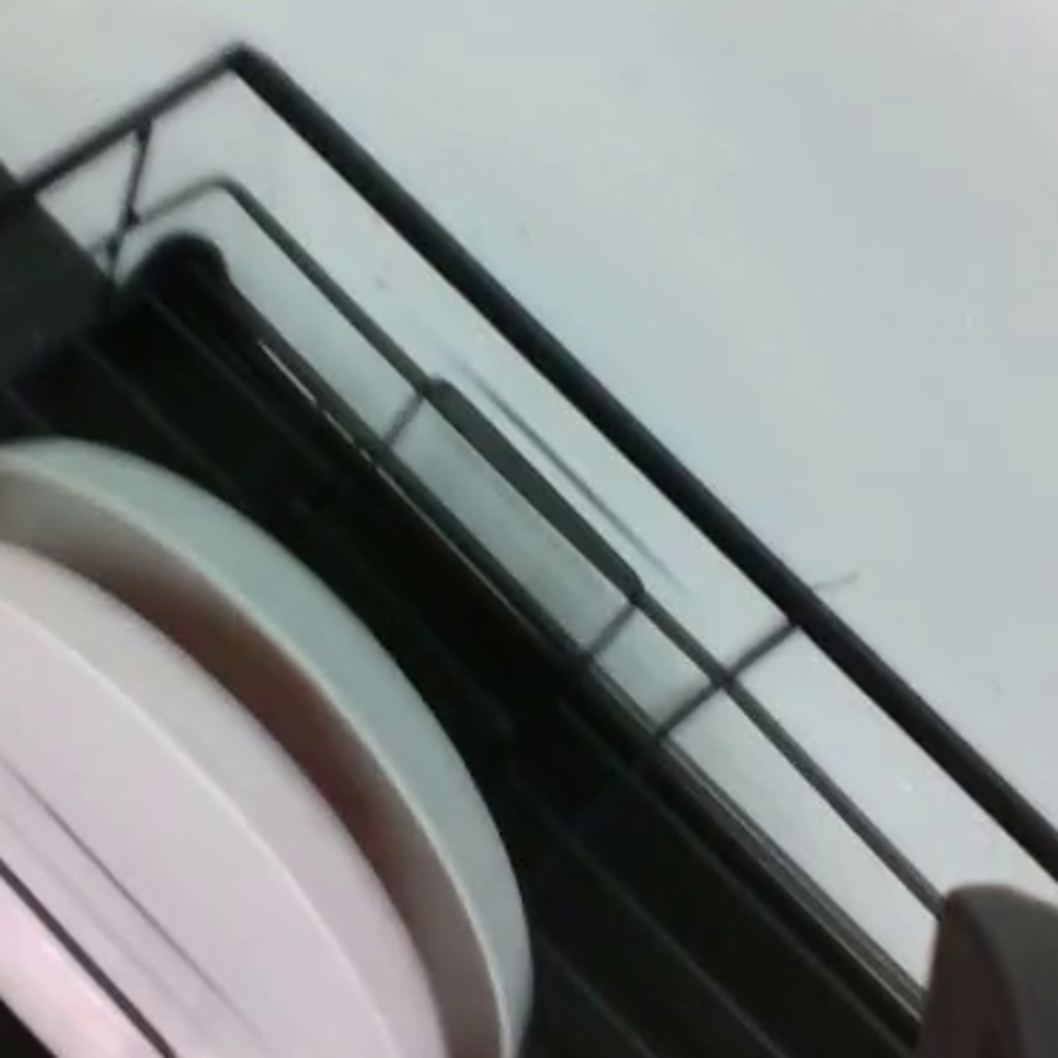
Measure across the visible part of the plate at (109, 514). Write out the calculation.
Actual span ≈ 15.7 cm
Opposite edges: (13, 446), (526, 1012)
Span in pixels = sqrt((526 - 13)^2 + (1012 - 446)^2) = 764 px
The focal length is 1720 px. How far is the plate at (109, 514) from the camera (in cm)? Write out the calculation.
Depth = focal length * actual span / span in pixels = 1720 * 15.7 / 764 = 35.3 cm
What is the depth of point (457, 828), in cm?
33.1
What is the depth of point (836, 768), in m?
0.50
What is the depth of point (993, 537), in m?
0.42
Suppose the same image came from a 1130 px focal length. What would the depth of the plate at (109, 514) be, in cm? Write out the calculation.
Depth = focal length * actual span / span in pixels = 1130 * 15.7 / 764 = 23.2 cm
